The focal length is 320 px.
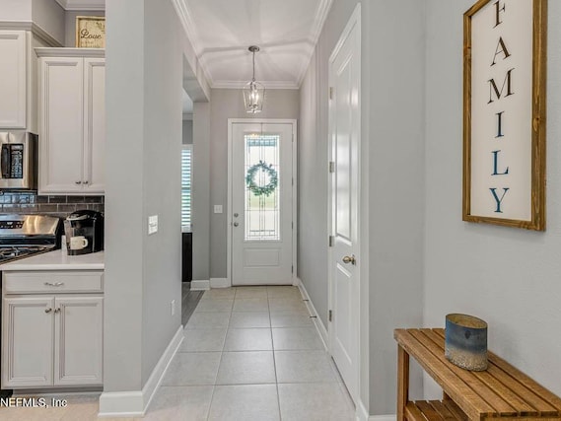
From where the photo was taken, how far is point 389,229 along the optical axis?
1.74m

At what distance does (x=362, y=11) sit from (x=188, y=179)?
4449mm

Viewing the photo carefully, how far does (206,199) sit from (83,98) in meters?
2.30

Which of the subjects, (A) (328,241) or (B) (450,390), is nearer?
(B) (450,390)

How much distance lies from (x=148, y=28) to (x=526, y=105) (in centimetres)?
207

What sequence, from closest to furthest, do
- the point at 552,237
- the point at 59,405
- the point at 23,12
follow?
1. the point at 552,237
2. the point at 59,405
3. the point at 23,12

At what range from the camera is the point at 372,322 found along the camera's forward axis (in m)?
1.73

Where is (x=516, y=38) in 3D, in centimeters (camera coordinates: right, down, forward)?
(79, -58, 109)

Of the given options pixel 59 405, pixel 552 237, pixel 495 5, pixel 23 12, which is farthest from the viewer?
pixel 23 12

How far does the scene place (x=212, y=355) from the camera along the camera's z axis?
2660 mm

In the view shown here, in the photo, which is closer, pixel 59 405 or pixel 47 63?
pixel 59 405

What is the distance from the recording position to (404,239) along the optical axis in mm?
1742

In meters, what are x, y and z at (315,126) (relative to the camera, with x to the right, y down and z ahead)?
(0.38, -0.90, 3.42)

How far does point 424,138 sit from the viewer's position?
1733 mm

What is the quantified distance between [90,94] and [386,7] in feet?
7.17

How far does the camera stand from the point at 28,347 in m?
1.99

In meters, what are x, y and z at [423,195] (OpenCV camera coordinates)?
(0.78, -0.08, 1.75)

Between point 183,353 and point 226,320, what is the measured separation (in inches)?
29.6

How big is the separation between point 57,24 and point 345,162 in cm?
275

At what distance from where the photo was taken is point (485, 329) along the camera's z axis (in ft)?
3.57

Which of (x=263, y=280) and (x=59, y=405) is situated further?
(x=263, y=280)

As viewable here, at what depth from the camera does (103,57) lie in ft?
8.16

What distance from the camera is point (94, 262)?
2.06 metres
